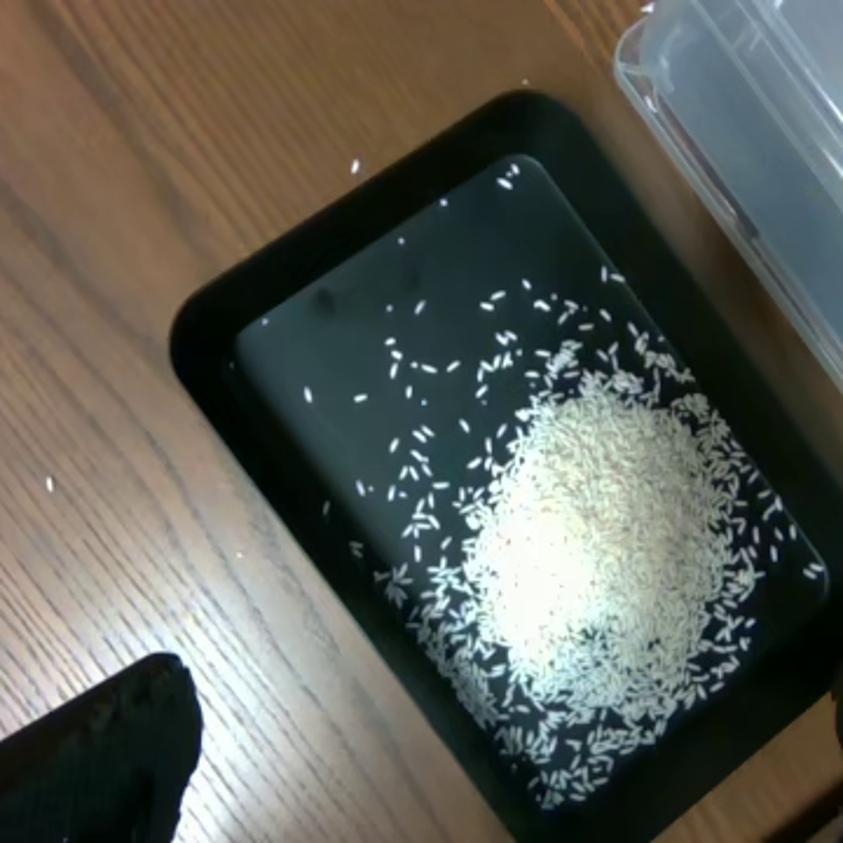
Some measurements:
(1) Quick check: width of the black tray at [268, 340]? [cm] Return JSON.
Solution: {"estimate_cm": 19.8}
